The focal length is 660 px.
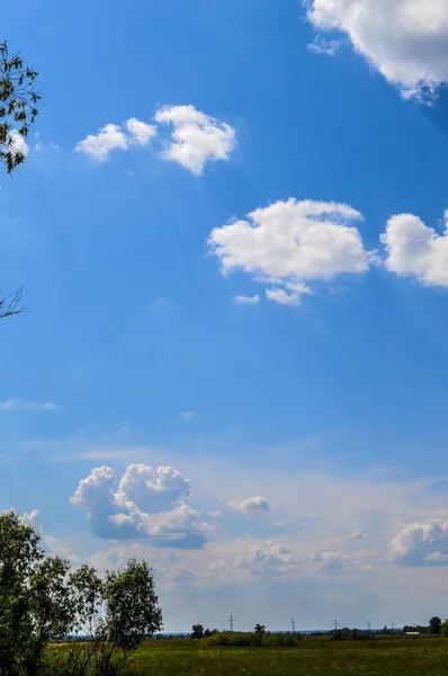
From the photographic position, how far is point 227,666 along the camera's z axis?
7144 centimetres

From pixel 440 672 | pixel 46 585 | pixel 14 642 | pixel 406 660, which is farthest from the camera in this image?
pixel 406 660

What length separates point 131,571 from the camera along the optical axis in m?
60.3

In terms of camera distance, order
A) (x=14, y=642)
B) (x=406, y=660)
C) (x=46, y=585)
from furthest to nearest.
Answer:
(x=406, y=660)
(x=46, y=585)
(x=14, y=642)

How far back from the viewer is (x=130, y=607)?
58.7 meters

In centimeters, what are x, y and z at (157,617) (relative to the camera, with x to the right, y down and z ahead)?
(-611, 2551, 5975)

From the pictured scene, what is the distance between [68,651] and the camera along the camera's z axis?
191ft

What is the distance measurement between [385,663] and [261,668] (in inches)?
549

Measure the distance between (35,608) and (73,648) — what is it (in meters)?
7.85

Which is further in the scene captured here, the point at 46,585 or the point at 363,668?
the point at 363,668

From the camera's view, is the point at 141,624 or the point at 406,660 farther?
the point at 406,660

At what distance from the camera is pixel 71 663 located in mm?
55469

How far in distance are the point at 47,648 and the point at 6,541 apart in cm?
1117

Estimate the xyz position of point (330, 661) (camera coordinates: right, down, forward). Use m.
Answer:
(12.30, 37.42, 75.75)

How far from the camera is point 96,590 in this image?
5697cm

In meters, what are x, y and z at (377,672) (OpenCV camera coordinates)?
(14.94, 32.46, 63.72)

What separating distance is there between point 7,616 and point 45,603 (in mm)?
11310

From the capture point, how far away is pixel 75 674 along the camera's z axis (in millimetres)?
54656

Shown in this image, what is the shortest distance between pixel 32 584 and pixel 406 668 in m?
38.9

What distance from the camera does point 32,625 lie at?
4806cm

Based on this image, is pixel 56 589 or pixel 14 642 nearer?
pixel 14 642

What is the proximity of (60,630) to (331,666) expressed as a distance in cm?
3195

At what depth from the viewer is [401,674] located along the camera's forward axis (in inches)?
2411
